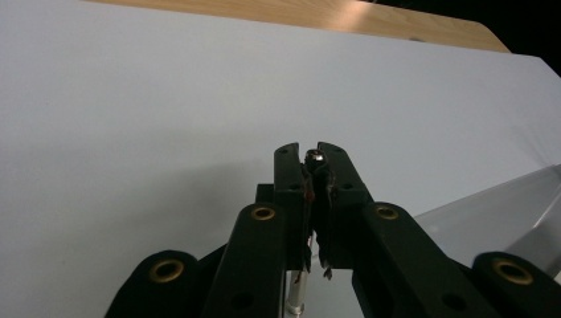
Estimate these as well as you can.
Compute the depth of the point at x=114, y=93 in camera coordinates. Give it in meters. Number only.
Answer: 0.144
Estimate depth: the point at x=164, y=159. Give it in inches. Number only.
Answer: 5.3
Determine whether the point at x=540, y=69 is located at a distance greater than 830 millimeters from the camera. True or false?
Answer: False
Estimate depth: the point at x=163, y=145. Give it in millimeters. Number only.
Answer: 139
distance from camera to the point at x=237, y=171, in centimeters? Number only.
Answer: 14.7
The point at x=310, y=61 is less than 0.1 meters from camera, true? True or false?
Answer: False
